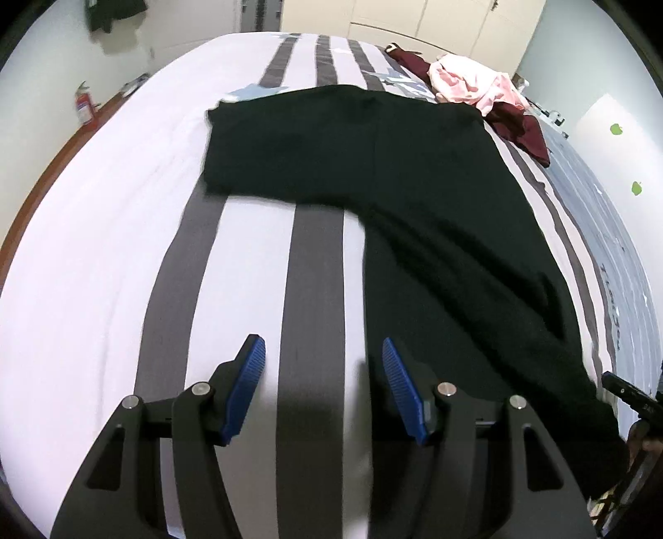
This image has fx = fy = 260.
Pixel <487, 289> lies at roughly 6.9 inches from the camera.
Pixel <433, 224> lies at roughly 8.0 inches from the camera.
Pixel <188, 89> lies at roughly 12.9 inches from the camera.
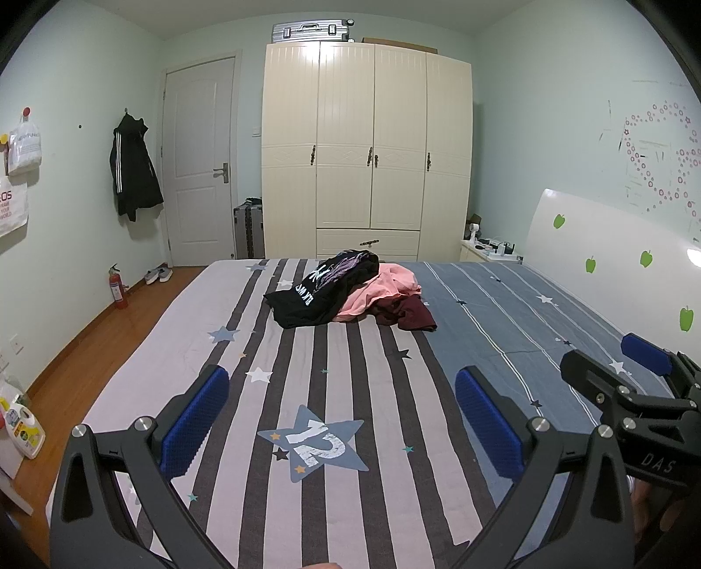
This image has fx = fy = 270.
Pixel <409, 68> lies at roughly 57.5 inches from the camera.
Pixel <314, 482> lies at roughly 15.4 inches from the camera.
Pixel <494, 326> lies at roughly 34.0 inches from the camera.
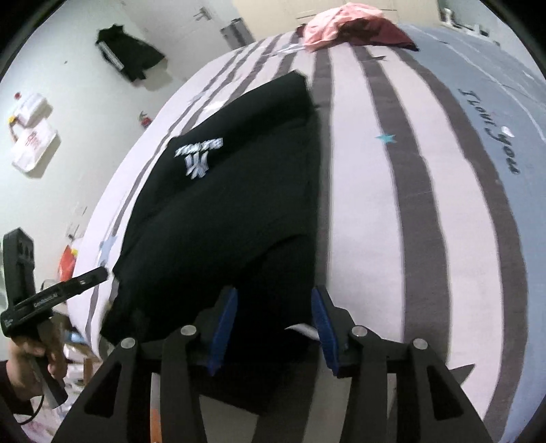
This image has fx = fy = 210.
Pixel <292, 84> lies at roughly 8.4 inches from the camera.
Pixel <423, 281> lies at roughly 5.1 inches from the camera.
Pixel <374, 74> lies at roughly 10.3 inches from the camera.
